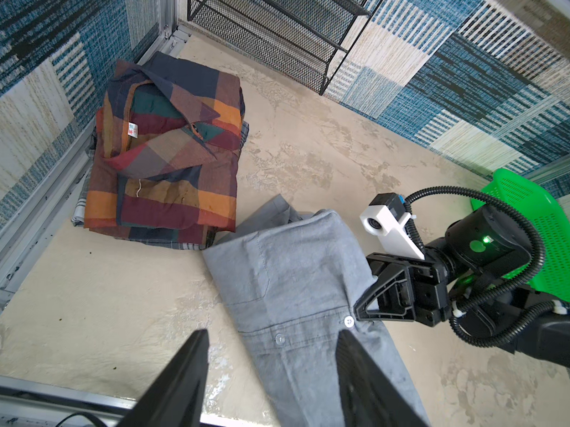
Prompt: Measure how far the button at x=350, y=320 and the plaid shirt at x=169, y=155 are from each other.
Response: ~31.2 centimeters.

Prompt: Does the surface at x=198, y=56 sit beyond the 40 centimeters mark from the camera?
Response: Yes.

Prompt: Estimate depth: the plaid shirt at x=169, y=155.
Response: ~32.7 centimeters.

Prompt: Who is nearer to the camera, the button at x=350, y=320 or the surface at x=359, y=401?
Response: The surface at x=359, y=401.

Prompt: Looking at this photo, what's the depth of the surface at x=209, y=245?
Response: ~37.4 centimeters.

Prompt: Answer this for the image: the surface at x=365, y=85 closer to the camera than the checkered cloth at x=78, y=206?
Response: No.

